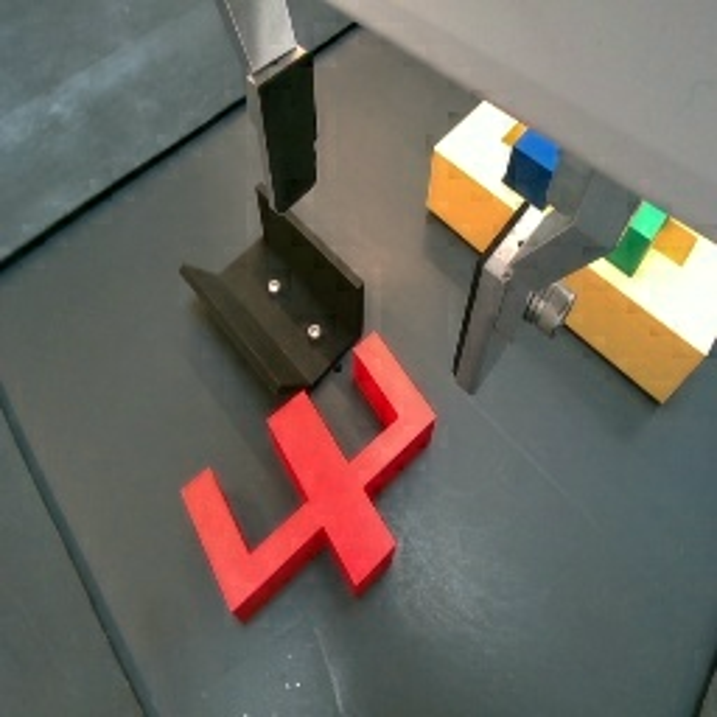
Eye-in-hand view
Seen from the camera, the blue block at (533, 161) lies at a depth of 32.8 cm.
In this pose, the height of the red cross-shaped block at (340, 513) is 3.0 cm.
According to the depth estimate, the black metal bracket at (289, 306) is 36.4 cm from the camera.
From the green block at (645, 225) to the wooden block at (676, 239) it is 4.8 cm.
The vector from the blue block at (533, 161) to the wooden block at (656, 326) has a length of 12.4 cm.
